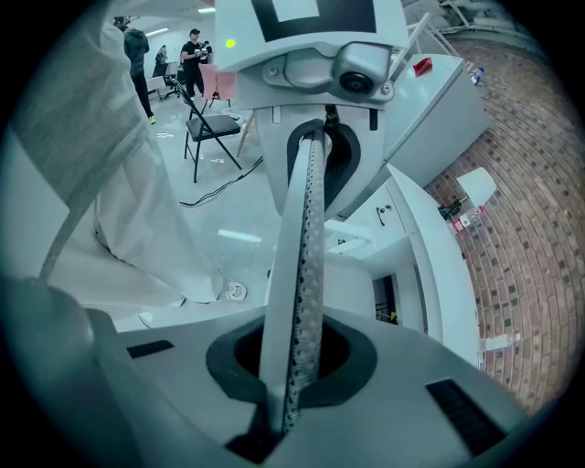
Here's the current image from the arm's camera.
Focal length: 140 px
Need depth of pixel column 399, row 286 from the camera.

~0.784 m.

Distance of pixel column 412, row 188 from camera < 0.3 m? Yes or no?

No.

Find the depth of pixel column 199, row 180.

~0.984 m.

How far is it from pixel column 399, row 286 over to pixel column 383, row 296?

~0.341 m.

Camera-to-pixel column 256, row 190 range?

~1.128 m.

